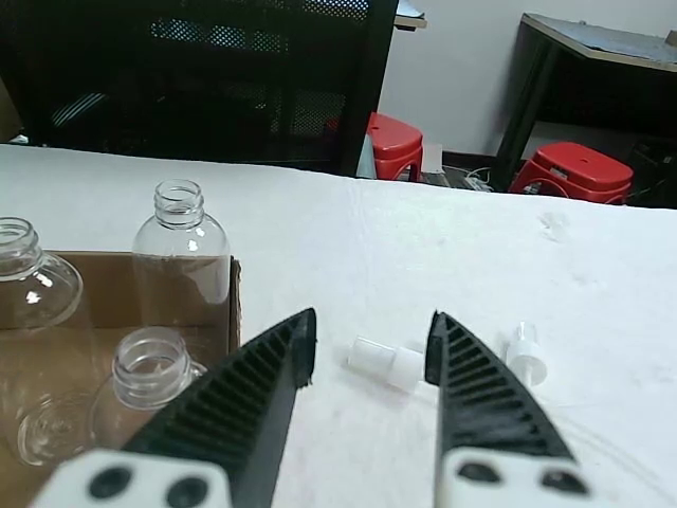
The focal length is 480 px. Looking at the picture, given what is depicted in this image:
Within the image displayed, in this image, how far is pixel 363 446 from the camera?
0.267 m

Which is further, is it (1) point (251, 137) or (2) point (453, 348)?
(1) point (251, 137)

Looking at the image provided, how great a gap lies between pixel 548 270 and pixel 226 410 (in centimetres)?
41.6

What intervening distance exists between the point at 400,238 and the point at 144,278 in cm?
25.5

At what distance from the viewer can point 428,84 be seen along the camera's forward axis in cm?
204.0

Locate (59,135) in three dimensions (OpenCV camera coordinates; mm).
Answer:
(-384, -158, 639)

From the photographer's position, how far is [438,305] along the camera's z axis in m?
0.380

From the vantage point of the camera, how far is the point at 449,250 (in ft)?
1.471

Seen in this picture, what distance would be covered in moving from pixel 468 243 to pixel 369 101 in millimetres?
293

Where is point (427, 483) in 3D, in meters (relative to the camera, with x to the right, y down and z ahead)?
(0.043, 0.124, 0.259)

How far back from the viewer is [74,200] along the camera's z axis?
1.343ft

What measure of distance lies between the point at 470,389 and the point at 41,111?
697 millimetres

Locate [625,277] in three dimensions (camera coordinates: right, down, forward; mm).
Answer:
(270, 23, 466)

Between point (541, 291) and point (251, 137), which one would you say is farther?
point (251, 137)

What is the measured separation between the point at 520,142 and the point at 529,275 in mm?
1729

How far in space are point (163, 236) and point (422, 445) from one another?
18.3cm

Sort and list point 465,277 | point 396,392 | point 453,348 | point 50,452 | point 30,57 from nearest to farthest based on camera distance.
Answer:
point 453,348, point 50,452, point 396,392, point 465,277, point 30,57

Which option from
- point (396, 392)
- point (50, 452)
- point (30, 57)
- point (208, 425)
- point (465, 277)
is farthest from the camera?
point (30, 57)

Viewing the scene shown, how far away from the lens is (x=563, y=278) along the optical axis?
445 mm

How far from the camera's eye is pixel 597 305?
42.1 cm

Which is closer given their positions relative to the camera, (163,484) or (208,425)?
(163,484)

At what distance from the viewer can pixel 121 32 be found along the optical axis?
1.836ft

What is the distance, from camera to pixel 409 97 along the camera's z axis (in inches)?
81.78
